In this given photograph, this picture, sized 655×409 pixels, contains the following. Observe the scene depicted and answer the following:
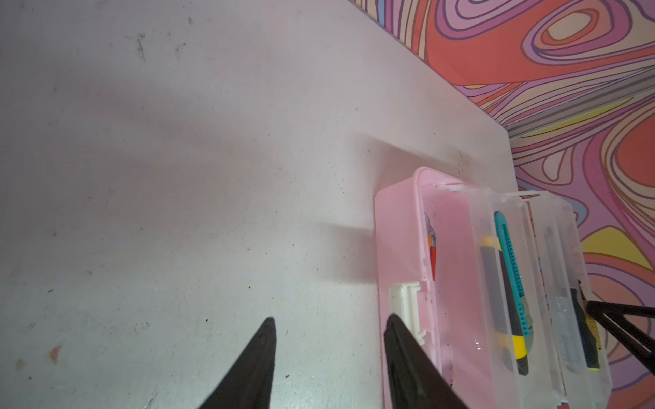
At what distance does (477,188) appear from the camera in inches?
10.86

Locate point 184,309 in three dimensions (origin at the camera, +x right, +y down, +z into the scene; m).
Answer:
(-0.105, 0.074, 0.165)

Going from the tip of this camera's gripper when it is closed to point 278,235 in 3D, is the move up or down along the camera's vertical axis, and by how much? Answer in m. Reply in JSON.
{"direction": "up", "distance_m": 0.021}

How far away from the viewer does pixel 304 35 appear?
28.2cm

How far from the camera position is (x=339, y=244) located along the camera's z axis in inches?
9.97

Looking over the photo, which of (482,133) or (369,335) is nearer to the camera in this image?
(369,335)

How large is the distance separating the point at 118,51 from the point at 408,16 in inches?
16.93

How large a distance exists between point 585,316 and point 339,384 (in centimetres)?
31.3

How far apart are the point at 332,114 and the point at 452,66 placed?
38.6 centimetres

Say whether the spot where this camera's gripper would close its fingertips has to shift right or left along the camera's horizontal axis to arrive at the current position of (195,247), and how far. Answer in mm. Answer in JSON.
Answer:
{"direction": "left", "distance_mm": 102}

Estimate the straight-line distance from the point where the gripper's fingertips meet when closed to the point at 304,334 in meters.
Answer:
0.136

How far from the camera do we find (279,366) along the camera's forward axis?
19.4 centimetres

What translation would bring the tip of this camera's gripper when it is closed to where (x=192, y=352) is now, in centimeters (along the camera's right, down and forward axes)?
(-9.7, 5.0, 6.9)

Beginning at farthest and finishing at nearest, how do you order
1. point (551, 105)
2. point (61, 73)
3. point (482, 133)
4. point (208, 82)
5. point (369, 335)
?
point (551, 105)
point (482, 133)
point (369, 335)
point (208, 82)
point (61, 73)

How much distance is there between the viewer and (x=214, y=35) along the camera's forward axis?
0.709 ft

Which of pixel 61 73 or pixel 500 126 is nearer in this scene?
pixel 61 73

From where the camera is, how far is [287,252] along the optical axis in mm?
218

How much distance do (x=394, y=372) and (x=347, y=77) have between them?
12.41 inches

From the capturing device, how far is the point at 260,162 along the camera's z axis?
0.219 m

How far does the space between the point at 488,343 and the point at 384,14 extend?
1.594 ft

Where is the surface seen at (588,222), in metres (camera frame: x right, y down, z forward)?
(0.624, 0.049, 0.551)

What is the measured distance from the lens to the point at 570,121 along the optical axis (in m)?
0.608

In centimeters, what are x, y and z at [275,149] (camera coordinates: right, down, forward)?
(-5.5, -4.9, 23.0)

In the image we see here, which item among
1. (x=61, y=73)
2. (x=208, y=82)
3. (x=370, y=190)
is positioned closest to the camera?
(x=61, y=73)

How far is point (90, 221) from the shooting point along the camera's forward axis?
0.481 feet

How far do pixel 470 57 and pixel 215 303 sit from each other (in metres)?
0.606

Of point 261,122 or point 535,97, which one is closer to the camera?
point 261,122
